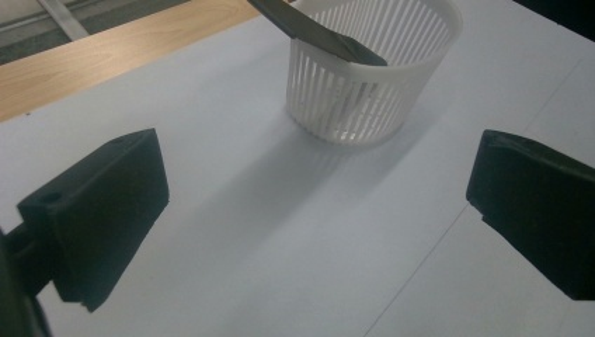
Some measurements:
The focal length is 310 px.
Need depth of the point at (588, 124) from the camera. 32.6 cm
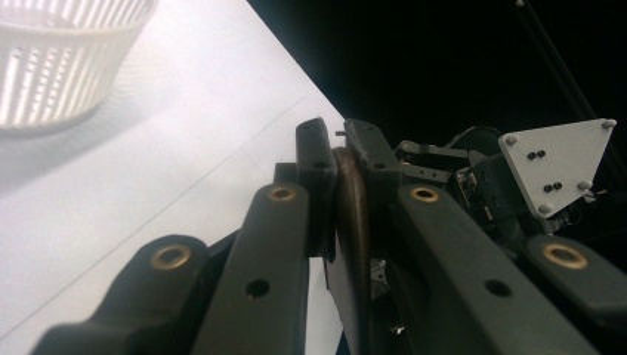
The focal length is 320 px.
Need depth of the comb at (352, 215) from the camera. 8.6 cm
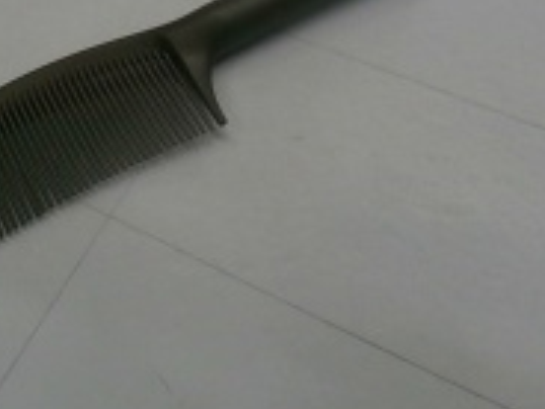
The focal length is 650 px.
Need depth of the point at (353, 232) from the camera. 20.7 cm
